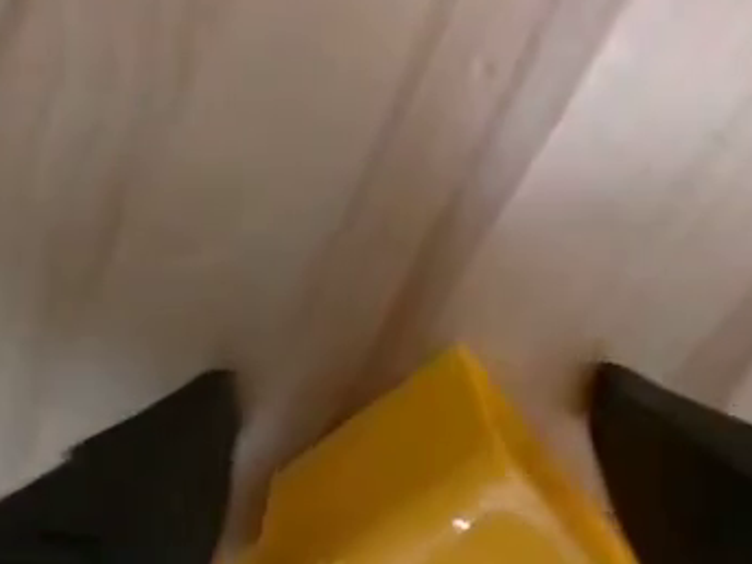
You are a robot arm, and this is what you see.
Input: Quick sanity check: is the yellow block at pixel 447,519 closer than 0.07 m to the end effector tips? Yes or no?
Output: Yes.
